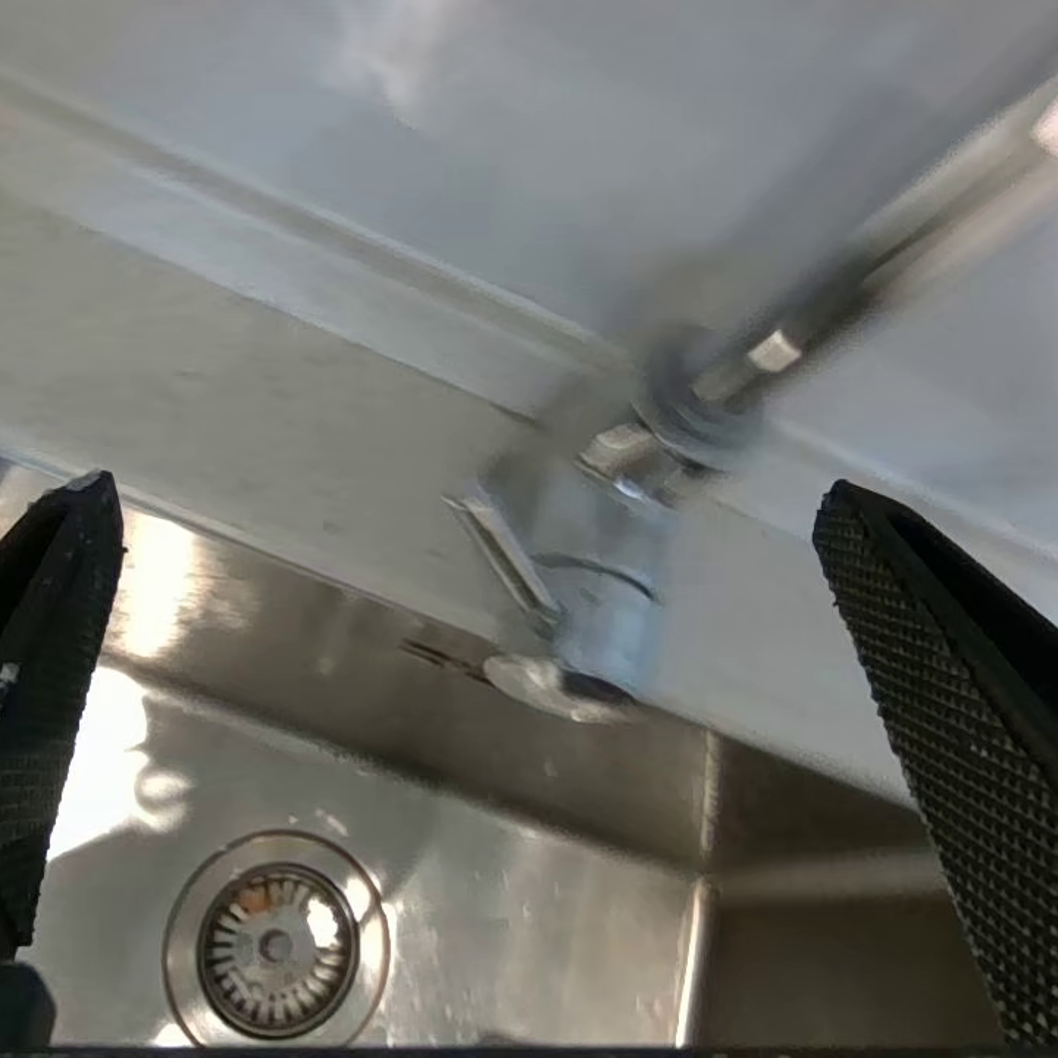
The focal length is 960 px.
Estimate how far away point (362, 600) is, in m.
0.346
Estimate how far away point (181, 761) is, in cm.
51.0
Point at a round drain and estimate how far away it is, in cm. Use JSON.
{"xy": [279, 927], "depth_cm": 50.0}
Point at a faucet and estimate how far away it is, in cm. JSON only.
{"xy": [566, 509], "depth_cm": 28.2}
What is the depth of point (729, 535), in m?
0.401
